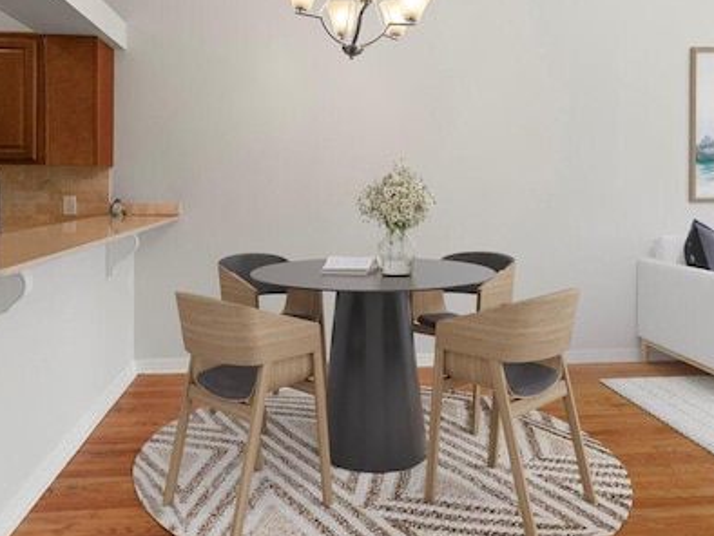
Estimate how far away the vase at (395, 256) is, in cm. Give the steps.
Edges: (398, 229), (397, 277)
Actual size ≈ 20.5 cm
Size in pixels = √((398 − 397)² + (277 − 229)²) = 48 px
Focal length ≈ 670 px
Distance from the camera = focal length × actual size / size in pixels = 670 × 20.5 / 48 = 286.1 cm
